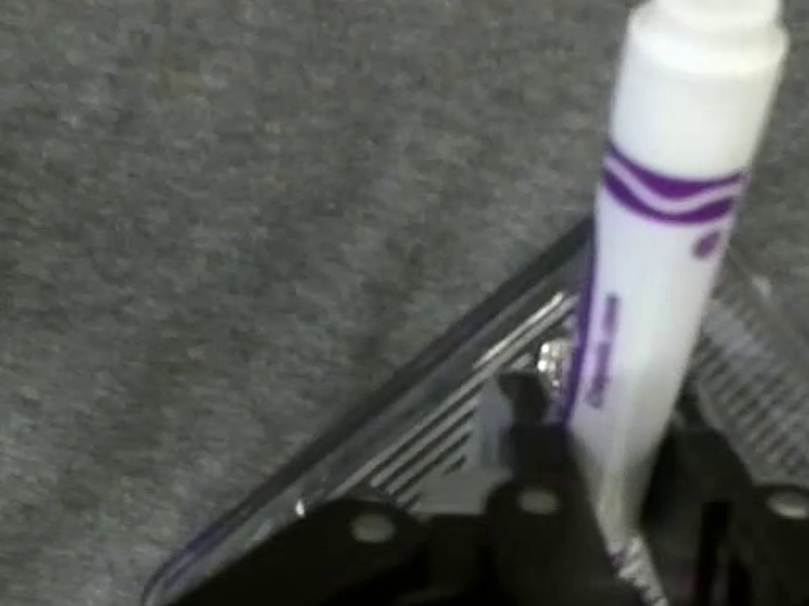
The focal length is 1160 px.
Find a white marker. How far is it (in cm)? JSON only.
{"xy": [703, 49], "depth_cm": 10.8}
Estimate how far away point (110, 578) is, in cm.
24.7
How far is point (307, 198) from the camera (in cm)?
24.0
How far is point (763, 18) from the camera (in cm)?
10.9
